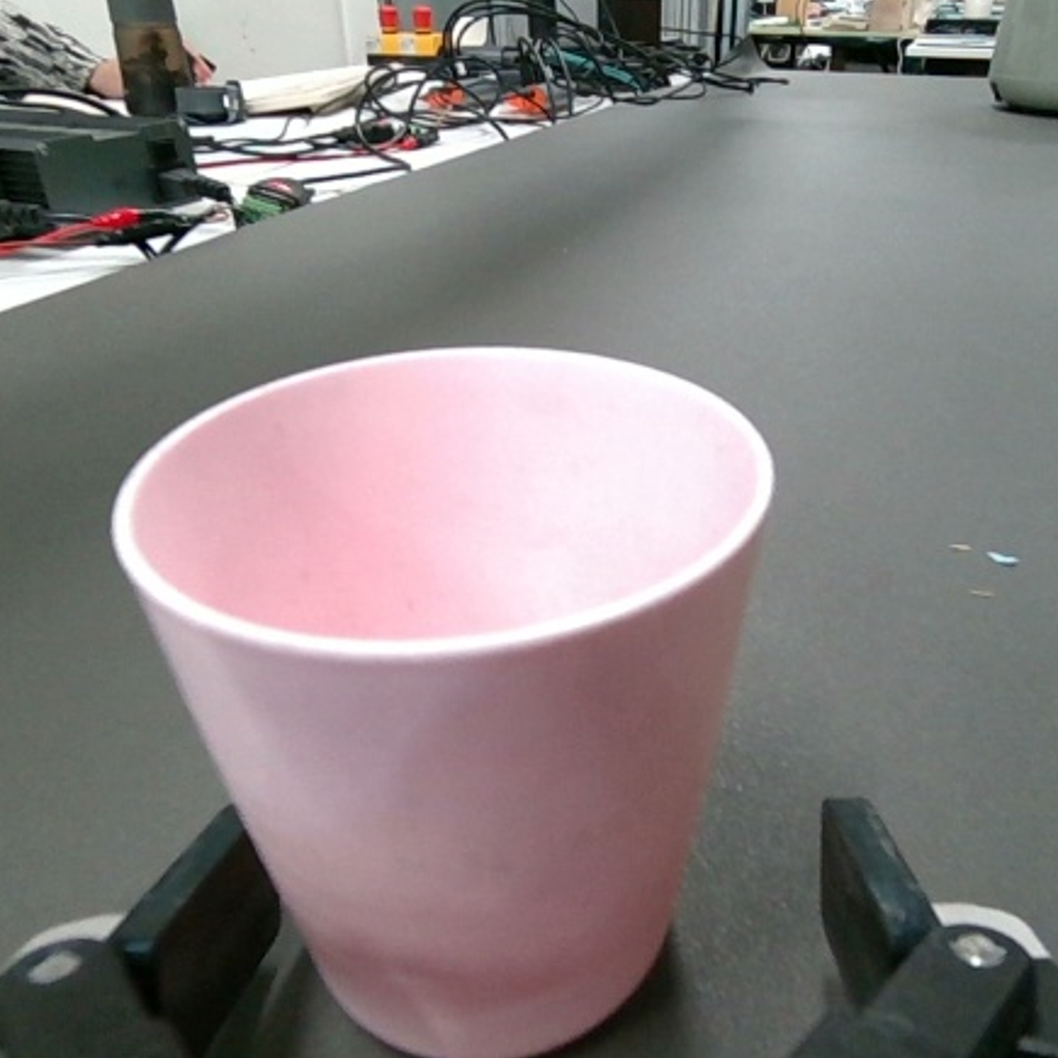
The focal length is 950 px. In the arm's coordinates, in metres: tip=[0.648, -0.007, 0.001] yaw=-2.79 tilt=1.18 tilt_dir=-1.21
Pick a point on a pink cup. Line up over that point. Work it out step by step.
Pink cup: at (441, 582)
Where the gripper would land: (553, 865)
Error right in the picture ≈ -0.017 m
Error up in the picture ≈ 0.013 m
Picture right, in the arm's axes = (cos(yaw), sin(yaw)) = (cos(-2.79), sin(-2.79)) = (-0.939, -0.344)
Picture up, in the arm's axes = (-sin(yaw), cos(yaw)) = (0.344, -0.939)
Move = error right × picture right + error up × picture up = -0.017 × (-0.939, -0.344) + 0.013 × (0.344, -0.939) = (0.020, -0.006) m
New position = tip + move = (0.648, -0.007) + (0.020, -0.006) = (0.668, -0.013) m
Length of the move = √(0.020² + (-0.006)²) = 0.021 m
Already lined up (within 0.02 m)? 0.021 ≥ 0.02, so no
